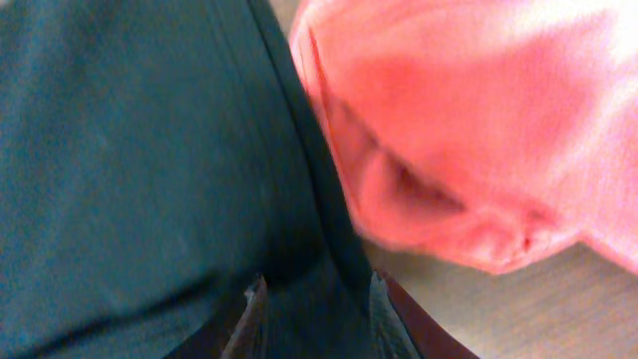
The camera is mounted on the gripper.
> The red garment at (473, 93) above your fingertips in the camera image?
Yes.
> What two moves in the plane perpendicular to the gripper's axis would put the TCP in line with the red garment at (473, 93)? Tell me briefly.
Go 5 centimetres to the right and 5 centimetres up.
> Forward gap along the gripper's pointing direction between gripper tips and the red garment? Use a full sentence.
Ignoring sideways offset, the red garment is ahead of the fingertips along the gripper's axis by 4 centimetres.
